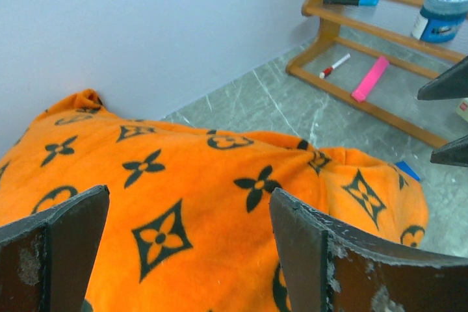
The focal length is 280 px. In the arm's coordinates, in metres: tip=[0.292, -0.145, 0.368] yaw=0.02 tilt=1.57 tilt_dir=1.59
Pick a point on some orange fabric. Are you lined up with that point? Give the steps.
Orange fabric: at (187, 258)
Going straight down, the gripper lands at: (218, 266)
Error right in the image ≈ -0.028 m
Error up in the image ≈ 0.008 m
Image right, in the arm's axes = (cos(yaw), sin(yaw)) = (cos(0.02), sin(0.02)) = (1.000, 0.020)
Image up, in the arm's axes = (-sin(yaw), cos(yaw)) = (-0.020, 1.000)
Move = error right × image right + error up × image up = -0.028 × (1.000, 0.020) + 0.008 × (-0.020, 1.000) = (-0.028, 0.007) m
Target = tip + move = (0.292, -0.145) + (-0.028, 0.007) = (0.264, -0.138) m
Length of the move = √((-0.028)² + 0.007²) = 0.029 m
Lined up (within 0.02 m)? 0.029 ≥ 0.02, so no
